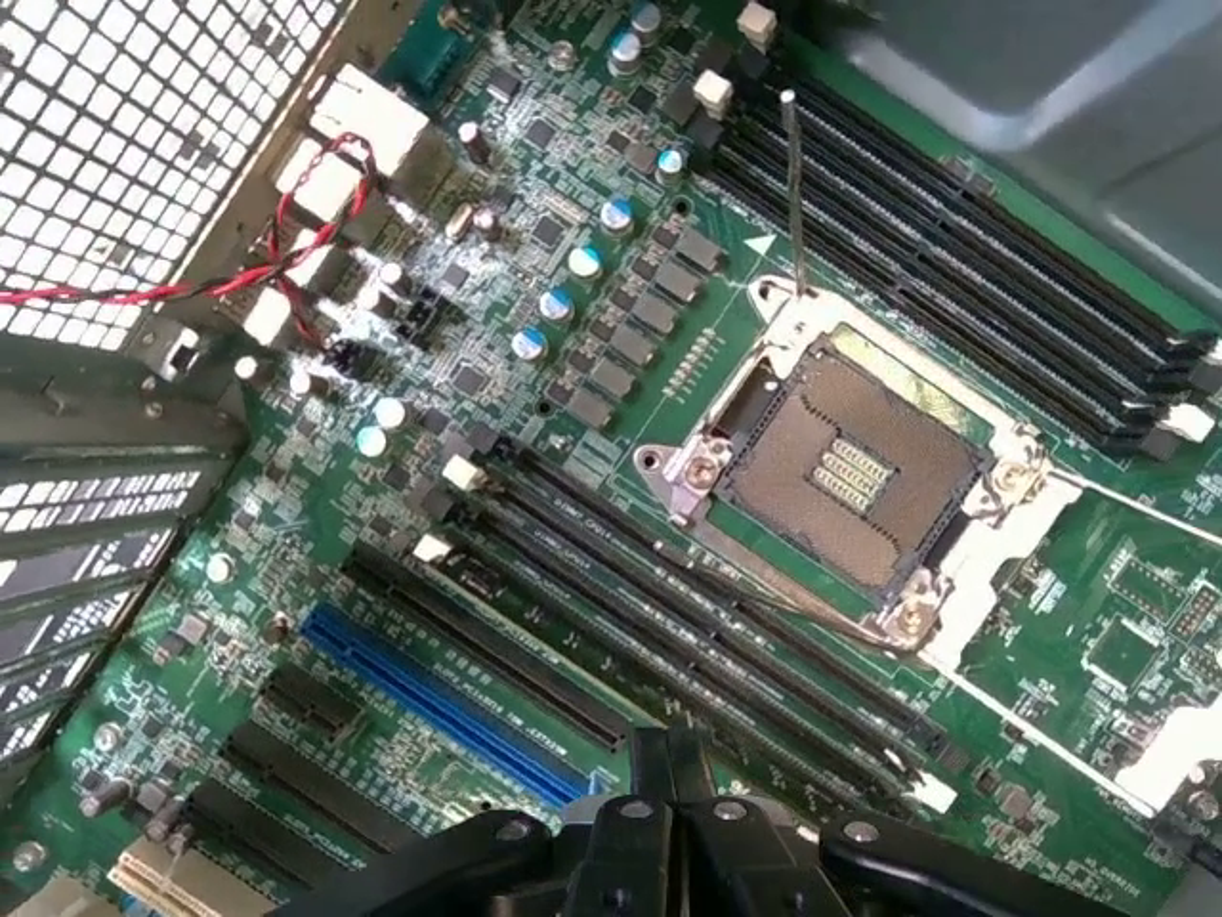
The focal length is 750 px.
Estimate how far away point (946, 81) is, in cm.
19.4
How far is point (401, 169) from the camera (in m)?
0.181
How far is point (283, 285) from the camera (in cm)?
19.2
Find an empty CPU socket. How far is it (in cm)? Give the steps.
Position in the image: (850, 469)
Endpoints: (758, 407), (939, 534)
Apparent span = √((939 − 758)² + (534 − 407)²) = 221 px
Real span ≈ 6.1 cm
Distance = focal length × real span ÷ apparent span = 750 × 6.1 ÷ 221 = 20.7 cm
